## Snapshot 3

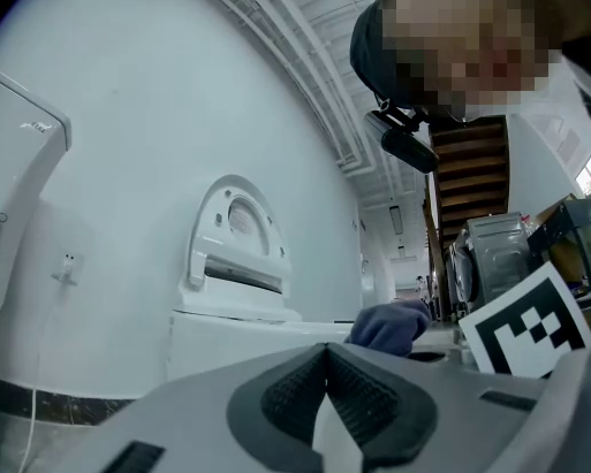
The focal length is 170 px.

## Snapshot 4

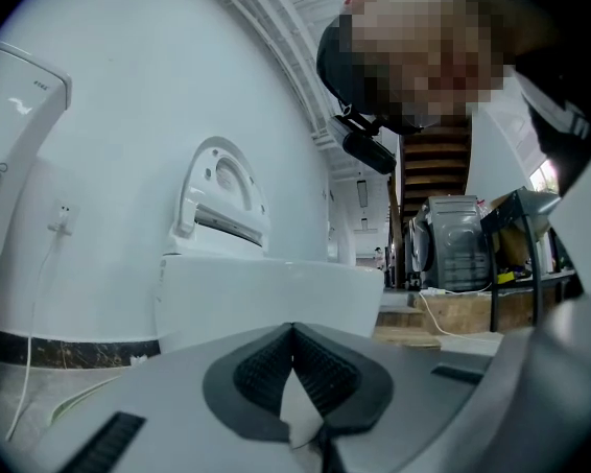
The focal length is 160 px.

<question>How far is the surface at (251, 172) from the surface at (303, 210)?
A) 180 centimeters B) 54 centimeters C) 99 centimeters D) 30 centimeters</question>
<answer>C</answer>
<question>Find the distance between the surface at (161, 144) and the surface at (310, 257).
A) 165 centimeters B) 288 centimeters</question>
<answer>A</answer>
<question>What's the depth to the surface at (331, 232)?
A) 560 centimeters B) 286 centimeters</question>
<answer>B</answer>
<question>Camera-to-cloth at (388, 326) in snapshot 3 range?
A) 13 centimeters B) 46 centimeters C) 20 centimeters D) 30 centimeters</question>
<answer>A</answer>
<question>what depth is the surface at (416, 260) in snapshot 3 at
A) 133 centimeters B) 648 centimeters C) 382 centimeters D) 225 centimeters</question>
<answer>C</answer>
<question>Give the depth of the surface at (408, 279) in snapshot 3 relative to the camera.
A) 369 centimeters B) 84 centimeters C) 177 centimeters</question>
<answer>A</answer>
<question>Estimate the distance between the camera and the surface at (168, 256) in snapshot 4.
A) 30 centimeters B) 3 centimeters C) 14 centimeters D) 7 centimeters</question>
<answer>A</answer>
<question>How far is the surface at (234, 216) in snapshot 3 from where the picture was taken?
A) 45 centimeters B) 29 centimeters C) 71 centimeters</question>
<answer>C</answer>
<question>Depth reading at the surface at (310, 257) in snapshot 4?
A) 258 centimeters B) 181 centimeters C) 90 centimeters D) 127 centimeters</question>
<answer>B</answer>
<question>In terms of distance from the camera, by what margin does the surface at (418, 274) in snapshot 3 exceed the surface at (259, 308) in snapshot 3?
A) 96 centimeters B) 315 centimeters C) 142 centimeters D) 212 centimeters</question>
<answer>B</answer>
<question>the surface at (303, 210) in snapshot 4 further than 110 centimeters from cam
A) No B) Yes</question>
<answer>B</answer>
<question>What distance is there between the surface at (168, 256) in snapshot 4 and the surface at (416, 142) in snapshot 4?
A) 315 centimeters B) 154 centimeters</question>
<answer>A</answer>
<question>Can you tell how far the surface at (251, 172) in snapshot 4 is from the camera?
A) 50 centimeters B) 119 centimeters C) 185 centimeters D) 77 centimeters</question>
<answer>D</answer>
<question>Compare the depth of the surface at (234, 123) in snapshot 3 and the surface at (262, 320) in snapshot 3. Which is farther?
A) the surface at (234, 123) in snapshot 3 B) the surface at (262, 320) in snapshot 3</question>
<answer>A</answer>
